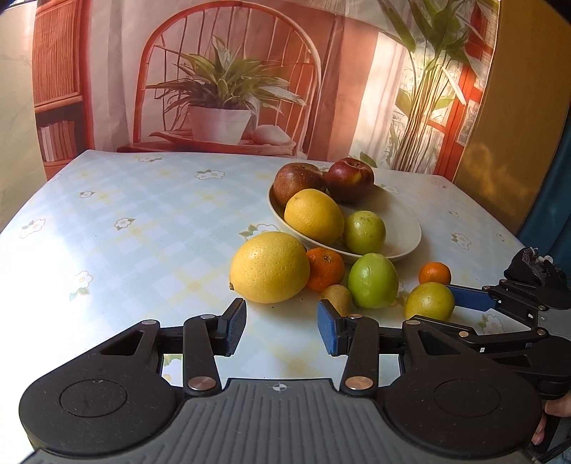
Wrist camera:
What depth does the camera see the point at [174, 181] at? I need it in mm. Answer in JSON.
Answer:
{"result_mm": 345}
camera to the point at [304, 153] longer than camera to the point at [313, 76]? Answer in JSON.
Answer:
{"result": true}
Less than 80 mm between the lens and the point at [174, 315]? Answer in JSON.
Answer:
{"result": false}
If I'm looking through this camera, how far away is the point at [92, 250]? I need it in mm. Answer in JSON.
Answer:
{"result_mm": 218}
